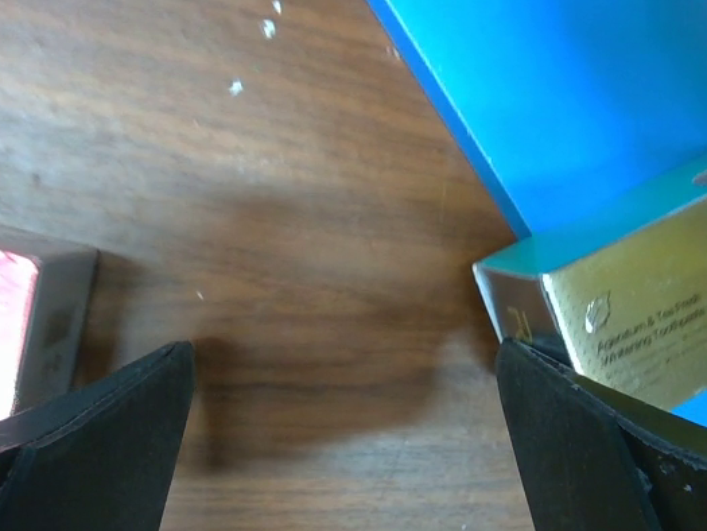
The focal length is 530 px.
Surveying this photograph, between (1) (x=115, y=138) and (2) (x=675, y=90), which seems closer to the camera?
(1) (x=115, y=138)

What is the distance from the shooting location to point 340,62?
0.16 meters

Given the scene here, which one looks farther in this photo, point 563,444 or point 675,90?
point 675,90

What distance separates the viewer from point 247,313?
0.16 m

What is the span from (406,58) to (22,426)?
0.14 m

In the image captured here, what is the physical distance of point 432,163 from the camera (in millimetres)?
167

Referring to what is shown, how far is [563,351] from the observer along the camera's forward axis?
5.06 inches

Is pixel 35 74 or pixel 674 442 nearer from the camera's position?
pixel 674 442

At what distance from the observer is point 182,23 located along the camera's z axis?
0.490 ft

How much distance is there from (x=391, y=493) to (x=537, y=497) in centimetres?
6.6

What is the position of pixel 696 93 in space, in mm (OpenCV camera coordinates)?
(109, -55, 170)

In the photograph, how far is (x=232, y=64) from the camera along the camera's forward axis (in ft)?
0.50

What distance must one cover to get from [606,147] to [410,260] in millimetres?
70

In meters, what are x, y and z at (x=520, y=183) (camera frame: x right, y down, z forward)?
(0.051, -0.025, 0.162)

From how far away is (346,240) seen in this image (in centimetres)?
16.3

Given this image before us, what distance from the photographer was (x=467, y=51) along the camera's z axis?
156 mm

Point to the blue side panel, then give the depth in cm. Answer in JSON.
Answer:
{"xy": [581, 78], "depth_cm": 16.3}

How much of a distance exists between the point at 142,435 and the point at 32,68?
0.10 metres
